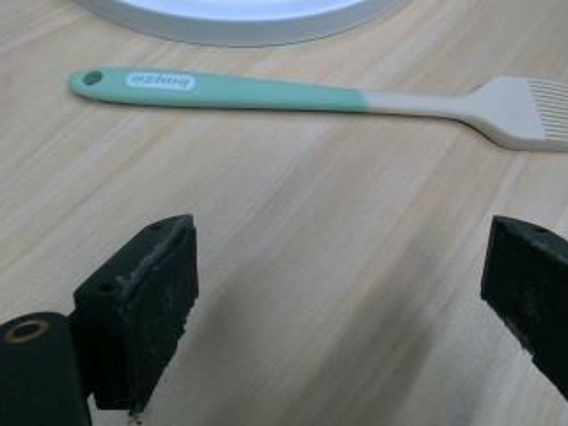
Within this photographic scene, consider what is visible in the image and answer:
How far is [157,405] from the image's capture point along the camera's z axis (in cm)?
10.4

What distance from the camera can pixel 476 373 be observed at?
0.358ft

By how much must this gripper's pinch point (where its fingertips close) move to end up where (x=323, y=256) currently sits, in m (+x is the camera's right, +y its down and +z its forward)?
(-0.004, 0.006, 0.011)

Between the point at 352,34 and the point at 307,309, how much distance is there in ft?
0.396

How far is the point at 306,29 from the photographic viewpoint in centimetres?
15.9

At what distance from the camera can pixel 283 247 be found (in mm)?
124

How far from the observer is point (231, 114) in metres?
0.146

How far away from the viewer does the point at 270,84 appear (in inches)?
5.68

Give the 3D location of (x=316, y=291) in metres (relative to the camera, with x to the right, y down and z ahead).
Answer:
(0.010, 0.024, 0.118)

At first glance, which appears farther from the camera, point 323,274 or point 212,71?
point 212,71

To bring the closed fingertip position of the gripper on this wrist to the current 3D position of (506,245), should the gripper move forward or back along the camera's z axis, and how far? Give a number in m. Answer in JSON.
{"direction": "back", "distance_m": 0.029}

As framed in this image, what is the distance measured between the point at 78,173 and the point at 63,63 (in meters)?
0.052

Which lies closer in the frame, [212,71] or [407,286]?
[407,286]

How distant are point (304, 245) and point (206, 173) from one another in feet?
0.139

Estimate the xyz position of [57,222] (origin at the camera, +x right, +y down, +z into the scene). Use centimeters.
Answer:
(-7.1, 0.3, 12.6)

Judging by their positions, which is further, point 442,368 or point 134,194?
point 134,194

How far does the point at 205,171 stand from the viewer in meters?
0.135

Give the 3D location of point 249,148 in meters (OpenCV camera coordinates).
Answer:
(-0.012, -0.023, 0.140)

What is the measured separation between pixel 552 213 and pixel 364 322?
81mm

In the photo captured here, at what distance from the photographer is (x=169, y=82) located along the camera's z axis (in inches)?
5.58

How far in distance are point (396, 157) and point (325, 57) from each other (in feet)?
0.178

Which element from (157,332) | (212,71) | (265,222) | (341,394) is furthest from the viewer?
(212,71)

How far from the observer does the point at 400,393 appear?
0.107m

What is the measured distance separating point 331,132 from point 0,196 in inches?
4.44

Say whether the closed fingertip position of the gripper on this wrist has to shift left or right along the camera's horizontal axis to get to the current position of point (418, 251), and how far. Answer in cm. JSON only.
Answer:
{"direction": "right", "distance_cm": 2.8}

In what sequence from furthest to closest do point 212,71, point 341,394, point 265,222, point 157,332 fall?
point 212,71, point 265,222, point 341,394, point 157,332

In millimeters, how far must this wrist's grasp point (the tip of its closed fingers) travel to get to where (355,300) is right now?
21
